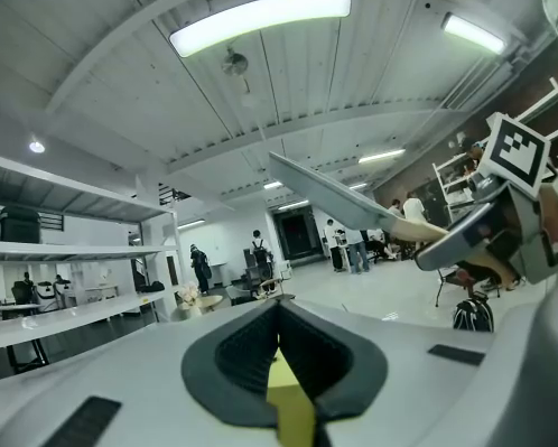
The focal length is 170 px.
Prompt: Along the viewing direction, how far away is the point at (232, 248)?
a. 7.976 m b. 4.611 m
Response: b. 4.611 m

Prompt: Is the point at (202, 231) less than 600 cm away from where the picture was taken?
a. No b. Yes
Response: b. Yes

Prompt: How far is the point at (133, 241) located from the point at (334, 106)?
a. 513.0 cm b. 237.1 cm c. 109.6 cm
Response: a. 513.0 cm

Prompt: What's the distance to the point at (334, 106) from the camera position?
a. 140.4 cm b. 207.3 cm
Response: b. 207.3 cm

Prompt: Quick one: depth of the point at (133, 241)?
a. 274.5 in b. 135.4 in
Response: b. 135.4 in

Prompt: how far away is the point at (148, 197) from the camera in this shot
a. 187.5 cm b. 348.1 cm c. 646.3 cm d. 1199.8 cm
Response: a. 187.5 cm

